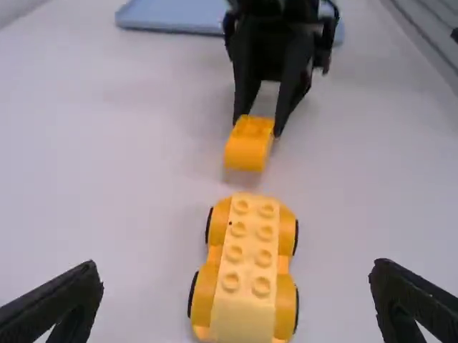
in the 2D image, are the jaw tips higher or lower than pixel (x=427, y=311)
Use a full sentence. In the 2D image, the jaw tips appear higher than pixel (x=427, y=311).
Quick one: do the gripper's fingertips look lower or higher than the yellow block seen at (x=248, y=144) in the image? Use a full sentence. The gripper's fingertips are lower in the image.
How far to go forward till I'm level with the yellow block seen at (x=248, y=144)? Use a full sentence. Looking down the gripper's axis, the fingertips are behind the yellow block seen at (x=248, y=144) by 14.0 centimeters.
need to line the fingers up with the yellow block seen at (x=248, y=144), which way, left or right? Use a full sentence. To reach the yellow block seen at (x=248, y=144), the hand has to go right.
